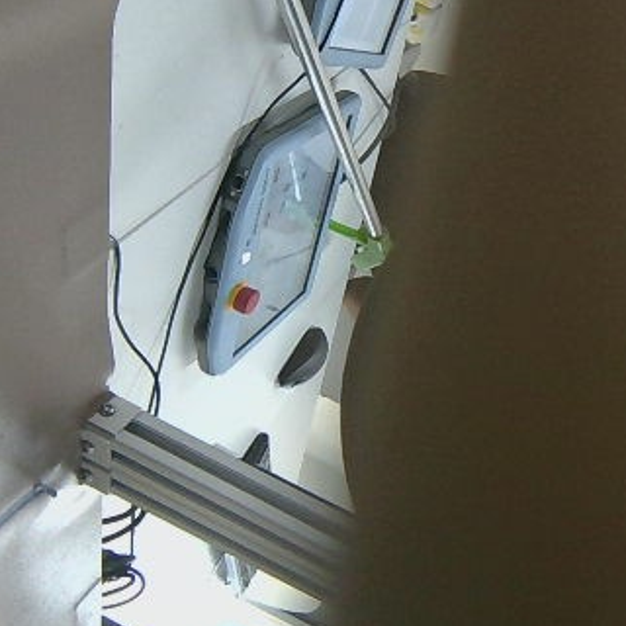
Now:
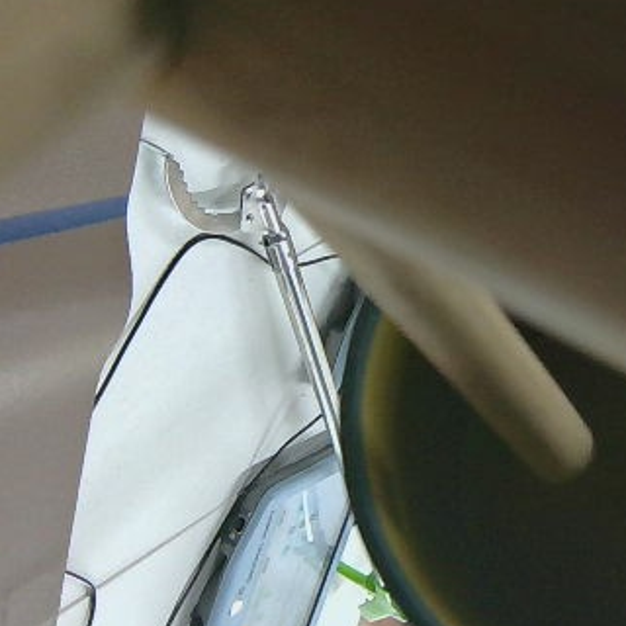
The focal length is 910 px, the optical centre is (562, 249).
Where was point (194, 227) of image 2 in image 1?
out of view
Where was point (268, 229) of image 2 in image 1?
out of view
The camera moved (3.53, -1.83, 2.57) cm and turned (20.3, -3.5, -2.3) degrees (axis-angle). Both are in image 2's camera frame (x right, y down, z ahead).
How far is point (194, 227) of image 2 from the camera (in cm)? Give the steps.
Same point in image 1: out of view, so can't triangulate
Estimated depth: about 61.5 cm
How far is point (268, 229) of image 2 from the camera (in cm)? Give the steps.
Same point in image 1: out of view, so can't triangulate
Estimated depth: about 65.0 cm
